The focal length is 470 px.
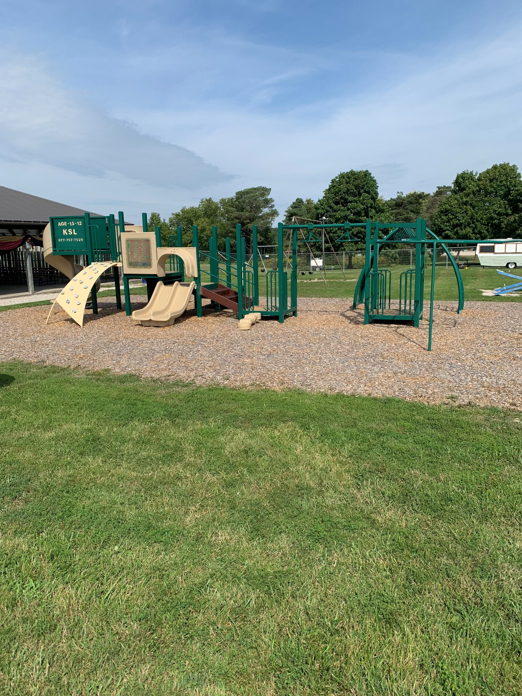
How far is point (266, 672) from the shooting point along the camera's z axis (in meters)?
2.14

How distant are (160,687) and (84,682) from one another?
0.35m

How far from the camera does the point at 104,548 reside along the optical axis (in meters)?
3.01

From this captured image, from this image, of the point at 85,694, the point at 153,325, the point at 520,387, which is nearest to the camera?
the point at 85,694

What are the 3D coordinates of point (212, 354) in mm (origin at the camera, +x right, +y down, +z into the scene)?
(-880, 118, 8508)

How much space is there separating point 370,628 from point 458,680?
429 millimetres

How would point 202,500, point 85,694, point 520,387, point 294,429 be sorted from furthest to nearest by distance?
point 520,387, point 294,429, point 202,500, point 85,694

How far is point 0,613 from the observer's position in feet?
8.25

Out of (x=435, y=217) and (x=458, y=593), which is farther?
(x=435, y=217)

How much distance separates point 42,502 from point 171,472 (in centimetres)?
100

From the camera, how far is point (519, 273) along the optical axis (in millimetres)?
30547

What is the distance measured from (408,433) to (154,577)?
290 centimetres

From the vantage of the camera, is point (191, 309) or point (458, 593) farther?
point (191, 309)

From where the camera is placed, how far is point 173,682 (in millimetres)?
2092

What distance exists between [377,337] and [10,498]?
25.3ft

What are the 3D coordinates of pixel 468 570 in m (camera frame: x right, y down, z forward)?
(1.22, 1.31, 2.75)

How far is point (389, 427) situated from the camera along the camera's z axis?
191 inches

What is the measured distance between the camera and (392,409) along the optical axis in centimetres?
541

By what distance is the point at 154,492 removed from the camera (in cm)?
367

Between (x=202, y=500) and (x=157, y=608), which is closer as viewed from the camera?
(x=157, y=608)

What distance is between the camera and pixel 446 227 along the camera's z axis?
46.1 meters

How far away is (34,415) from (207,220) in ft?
243

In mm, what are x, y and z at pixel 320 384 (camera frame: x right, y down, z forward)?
(827, 514, 6527)
